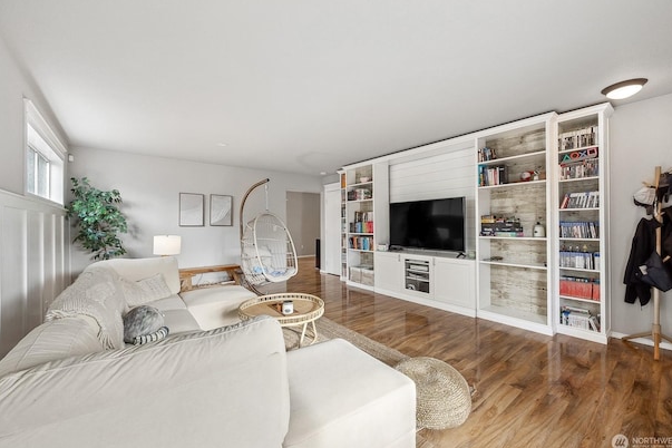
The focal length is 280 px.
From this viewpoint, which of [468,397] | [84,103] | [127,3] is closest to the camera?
[127,3]

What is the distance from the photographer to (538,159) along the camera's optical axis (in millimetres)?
3351

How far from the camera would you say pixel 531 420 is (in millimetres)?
1704

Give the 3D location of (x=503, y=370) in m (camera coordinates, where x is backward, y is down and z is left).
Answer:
(-2.27, 1.21, -1.38)

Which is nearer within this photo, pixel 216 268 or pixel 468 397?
pixel 468 397

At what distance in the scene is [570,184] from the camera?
309 centimetres

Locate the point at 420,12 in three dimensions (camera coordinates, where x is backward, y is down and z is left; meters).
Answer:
(-1.55, -1.18, -0.48)

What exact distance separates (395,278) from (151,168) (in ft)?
14.7

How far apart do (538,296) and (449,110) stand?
97.1 inches

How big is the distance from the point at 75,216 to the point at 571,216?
256 inches

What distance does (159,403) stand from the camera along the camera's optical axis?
2.63ft

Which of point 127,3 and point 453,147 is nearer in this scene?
point 127,3

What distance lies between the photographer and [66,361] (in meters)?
0.79

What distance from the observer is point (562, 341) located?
9.20ft

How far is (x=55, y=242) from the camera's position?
9.62 feet

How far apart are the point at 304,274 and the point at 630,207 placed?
222 inches

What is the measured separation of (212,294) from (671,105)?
4922mm

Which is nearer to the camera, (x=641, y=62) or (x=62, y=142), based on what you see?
(x=641, y=62)

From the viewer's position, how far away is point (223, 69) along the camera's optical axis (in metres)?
2.12

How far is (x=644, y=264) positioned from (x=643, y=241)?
9.0 inches

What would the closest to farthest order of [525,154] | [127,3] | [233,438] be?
[233,438] → [127,3] → [525,154]

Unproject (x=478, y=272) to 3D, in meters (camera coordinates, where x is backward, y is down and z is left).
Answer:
(-3.54, 0.62, -1.83)

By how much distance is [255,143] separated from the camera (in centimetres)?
400
